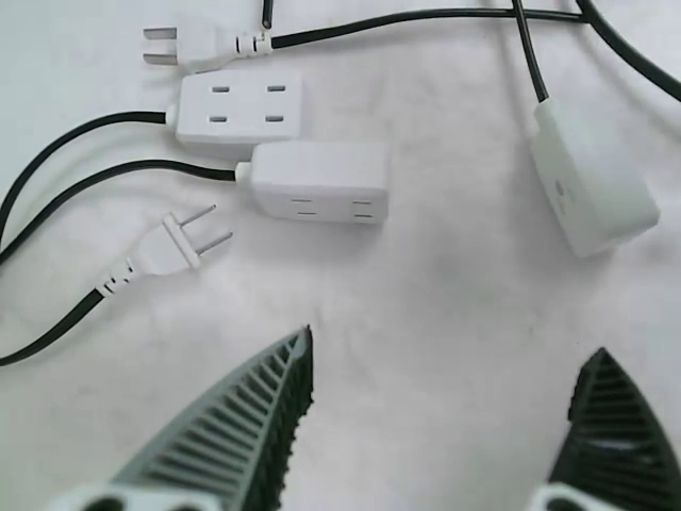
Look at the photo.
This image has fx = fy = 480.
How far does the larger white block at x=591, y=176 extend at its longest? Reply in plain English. It comes to about 0.053 metres.
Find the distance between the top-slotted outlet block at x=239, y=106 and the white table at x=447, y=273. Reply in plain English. Straight line: 0.094 metres.
